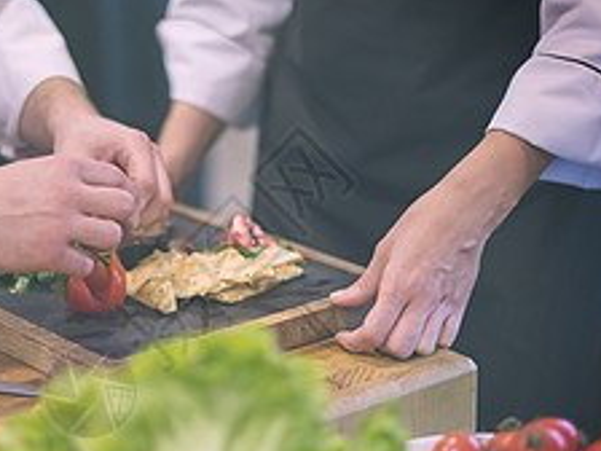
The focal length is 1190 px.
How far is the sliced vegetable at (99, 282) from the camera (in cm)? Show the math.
Opposite edges: (65, 283), (126, 283)
True span ~ 5.8 cm
Apparent span = 126 - 65 = 61 px
Distance = focal length * true span / apparent span = 1190 * 5.8 / 61 = 113.1 cm
